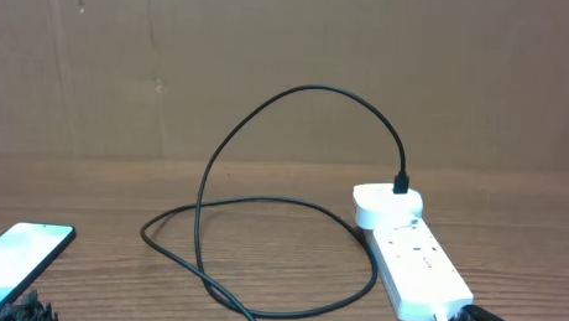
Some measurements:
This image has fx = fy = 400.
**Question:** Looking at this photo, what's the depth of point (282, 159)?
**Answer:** 64.0 cm

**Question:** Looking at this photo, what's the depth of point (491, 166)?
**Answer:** 64.7 cm

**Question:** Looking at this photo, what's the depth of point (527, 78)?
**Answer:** 59.7 cm

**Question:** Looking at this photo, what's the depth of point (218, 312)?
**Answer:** 33.8 cm

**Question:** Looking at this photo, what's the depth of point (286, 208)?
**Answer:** 50.4 cm

